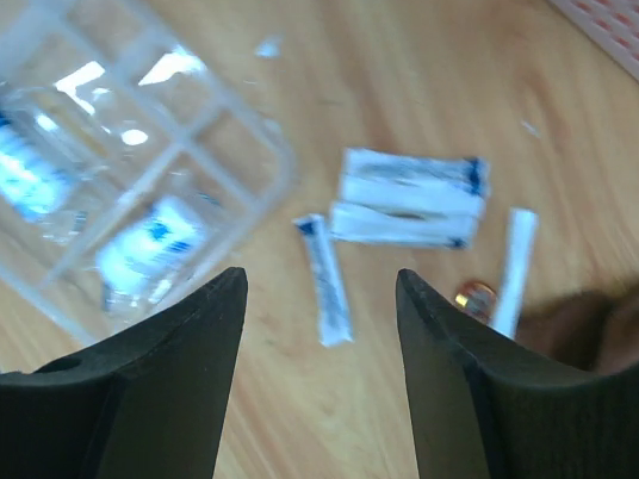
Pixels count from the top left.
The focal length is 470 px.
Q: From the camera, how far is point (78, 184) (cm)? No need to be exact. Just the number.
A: 26
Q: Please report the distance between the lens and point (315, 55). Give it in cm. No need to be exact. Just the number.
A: 25
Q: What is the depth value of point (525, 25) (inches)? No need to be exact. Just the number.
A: 10
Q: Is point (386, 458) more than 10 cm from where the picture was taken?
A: Yes.
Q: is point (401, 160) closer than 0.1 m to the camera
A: No.
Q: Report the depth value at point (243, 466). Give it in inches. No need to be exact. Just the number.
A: 12
